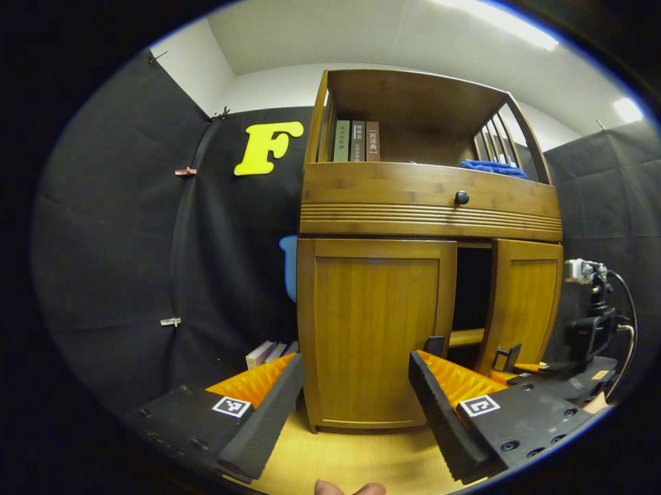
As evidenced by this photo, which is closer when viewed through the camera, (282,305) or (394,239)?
(394,239)

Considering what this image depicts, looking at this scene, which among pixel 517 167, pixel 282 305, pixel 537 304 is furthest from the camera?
pixel 282 305

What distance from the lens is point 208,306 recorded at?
0.755 m

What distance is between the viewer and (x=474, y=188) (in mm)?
312

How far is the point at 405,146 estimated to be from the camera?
0.668 meters

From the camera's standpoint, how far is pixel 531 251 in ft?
0.866

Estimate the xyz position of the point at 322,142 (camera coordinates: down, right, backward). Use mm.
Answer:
(-279, -25, -464)

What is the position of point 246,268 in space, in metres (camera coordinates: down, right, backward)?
(0.087, -0.316, -0.776)

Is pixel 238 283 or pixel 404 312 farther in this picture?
pixel 238 283

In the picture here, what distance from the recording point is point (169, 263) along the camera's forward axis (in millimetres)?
707

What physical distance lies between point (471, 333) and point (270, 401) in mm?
429

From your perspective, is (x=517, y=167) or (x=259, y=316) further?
(x=259, y=316)

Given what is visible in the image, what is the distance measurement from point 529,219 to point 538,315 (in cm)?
21.7

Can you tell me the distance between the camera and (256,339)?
2.503 feet

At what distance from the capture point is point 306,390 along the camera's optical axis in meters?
0.363

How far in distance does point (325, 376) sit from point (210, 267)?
0.646 meters

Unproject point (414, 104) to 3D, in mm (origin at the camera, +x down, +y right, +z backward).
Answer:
(-525, 250, -522)

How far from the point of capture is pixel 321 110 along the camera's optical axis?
0.423 m

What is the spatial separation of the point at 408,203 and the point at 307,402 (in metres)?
0.500

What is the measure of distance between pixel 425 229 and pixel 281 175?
628mm

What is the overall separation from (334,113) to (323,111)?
0.157 m

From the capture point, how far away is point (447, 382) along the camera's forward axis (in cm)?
8.7

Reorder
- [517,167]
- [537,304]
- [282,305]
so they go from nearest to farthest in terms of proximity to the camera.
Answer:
1. [537,304]
2. [517,167]
3. [282,305]
